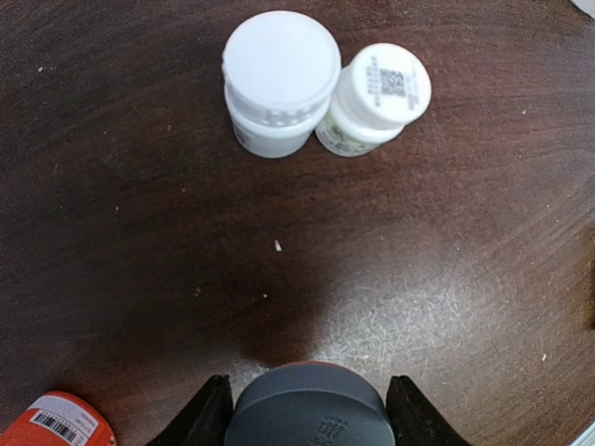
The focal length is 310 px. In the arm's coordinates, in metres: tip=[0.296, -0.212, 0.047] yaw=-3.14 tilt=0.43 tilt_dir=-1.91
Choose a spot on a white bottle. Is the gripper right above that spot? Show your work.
White bottle: at (383, 93)
Where the gripper would land: (308, 394)
Error right in the image: about 0.019 m
Error up in the image: about 0.093 m
Image right, in the arm's axes = (cos(yaw), sin(yaw)) = (cos(-3.14), sin(-3.14)) = (-1.000, -0.002)
Image up, in the arm's axes = (-sin(yaw), cos(yaw)) = (0.002, -1.000)
Move = error right * image right + error up * image up = 0.019 * (-1.000, -0.002) + 0.093 * (0.002, -1.000) = (-0.019, -0.093) m
Goal = tip + move = (0.296, -0.212) + (-0.019, -0.093) = (0.277, -0.305) m
Distance to move = sqrt((-0.019)^2 + (-0.093)^2) = 0.095 m
Lined up (within 0.02 m)? 0.095 >= 0.02, so no
